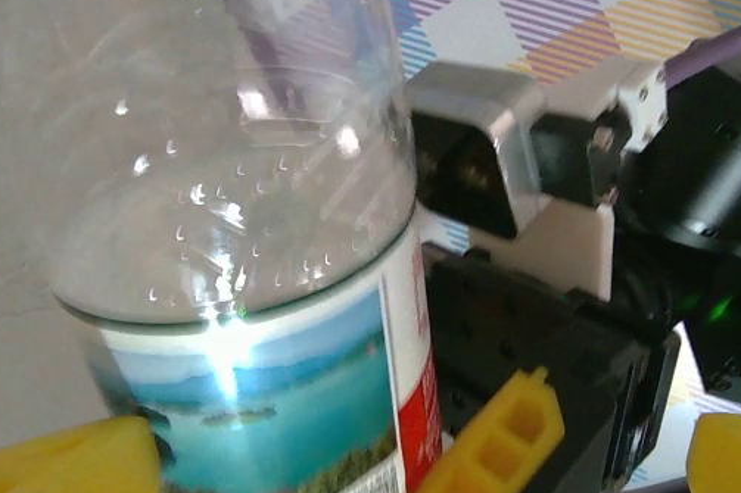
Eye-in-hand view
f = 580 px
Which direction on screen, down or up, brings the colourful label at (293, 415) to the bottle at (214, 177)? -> up
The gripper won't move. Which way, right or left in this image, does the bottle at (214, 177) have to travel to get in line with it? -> right
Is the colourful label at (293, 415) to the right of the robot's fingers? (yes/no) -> No
